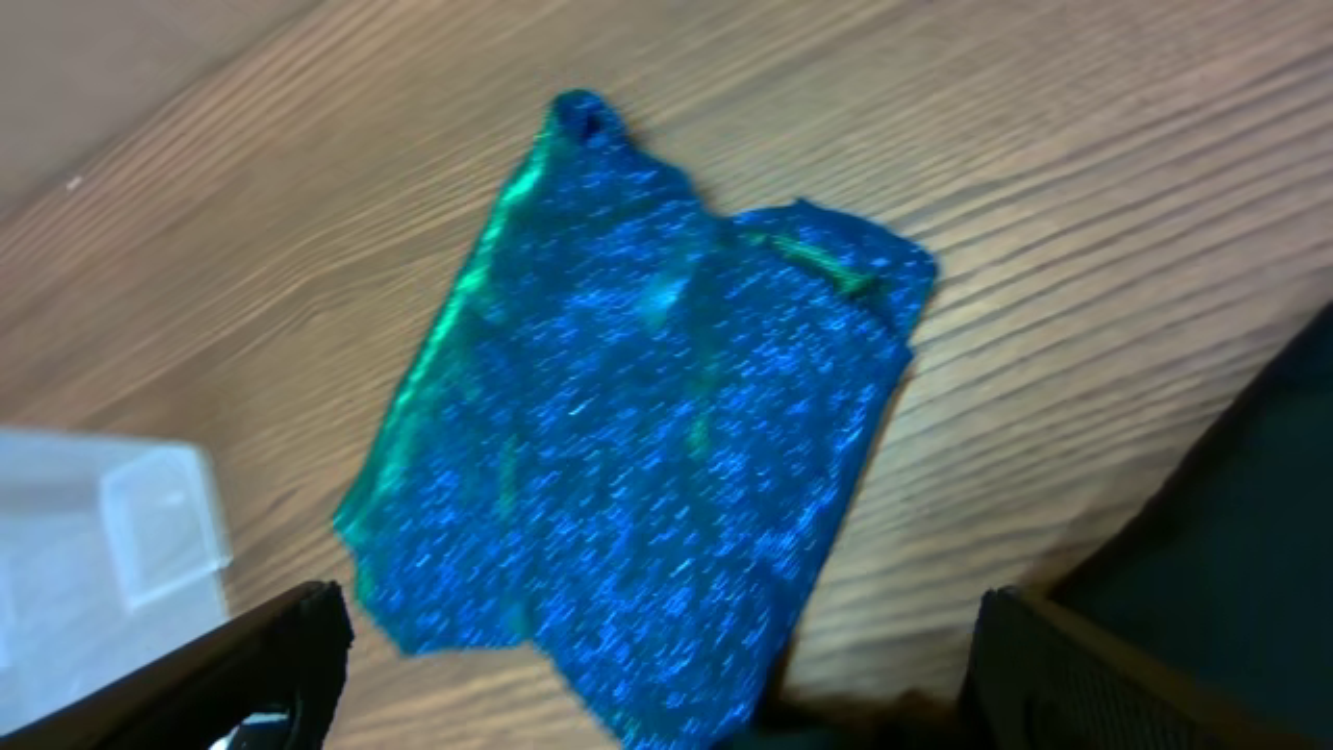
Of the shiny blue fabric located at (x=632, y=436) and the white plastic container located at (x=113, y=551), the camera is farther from the white plastic container.
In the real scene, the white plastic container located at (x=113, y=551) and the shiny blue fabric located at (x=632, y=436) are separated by 0.329 meters, point to point.
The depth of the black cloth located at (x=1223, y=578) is 0.228 meters.
